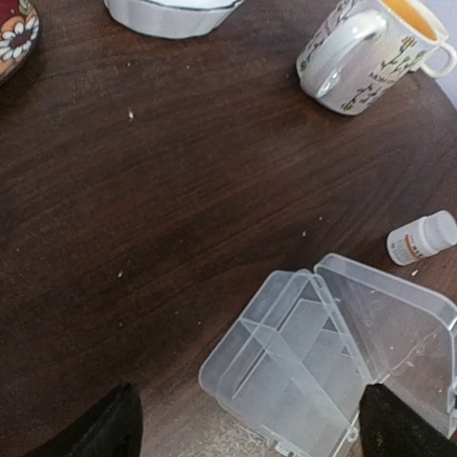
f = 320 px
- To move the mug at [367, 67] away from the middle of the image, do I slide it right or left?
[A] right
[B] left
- A
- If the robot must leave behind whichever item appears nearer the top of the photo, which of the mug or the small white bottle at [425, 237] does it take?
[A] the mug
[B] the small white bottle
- B
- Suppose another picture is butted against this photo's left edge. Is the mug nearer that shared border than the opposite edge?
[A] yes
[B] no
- B
